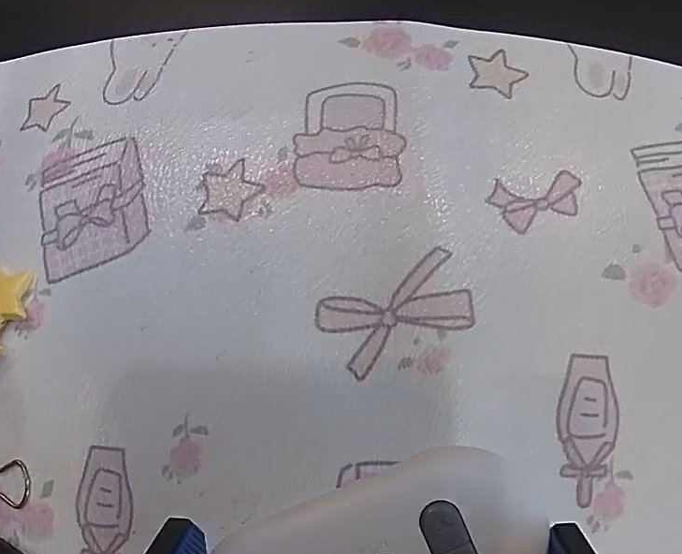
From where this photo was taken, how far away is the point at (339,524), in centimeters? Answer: It's about 10.0 centimeters away.
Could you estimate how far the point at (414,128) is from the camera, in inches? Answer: About 6.4 inches.
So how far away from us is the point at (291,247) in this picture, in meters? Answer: It's about 0.153 meters away.
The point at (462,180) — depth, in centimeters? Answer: 15.6 centimeters or so.
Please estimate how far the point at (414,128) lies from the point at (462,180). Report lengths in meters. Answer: Somewhere around 0.021 meters.
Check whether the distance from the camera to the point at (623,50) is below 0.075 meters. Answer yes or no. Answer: no
